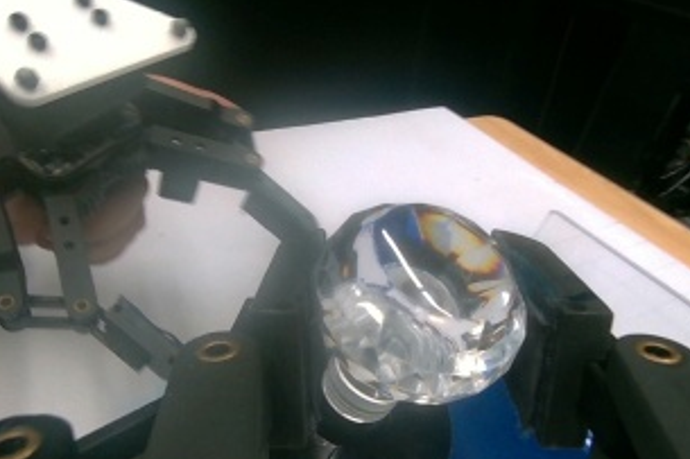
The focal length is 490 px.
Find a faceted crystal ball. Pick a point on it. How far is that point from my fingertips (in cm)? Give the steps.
Where the fingertips would meet: at (406, 286), depth ~ 11.2 cm
Faceted crystal ball: at (419, 297), depth ~ 7.4 cm
Forward = object depth - fingertip depth = 7.4 - 11.2 = -3.8 cm
Right of the fingertips ~ -0.1 cm
Down from the fingertips ~ -0.1 cm
Total distance = sqrt(forward**2 + right**2 + down**2) = sqrt((-3.8)**2 + (-0.1)**2 + (-0.1)**2) = 3.8 cm
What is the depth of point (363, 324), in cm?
7.4
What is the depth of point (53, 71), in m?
0.144
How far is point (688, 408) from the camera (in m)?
0.057
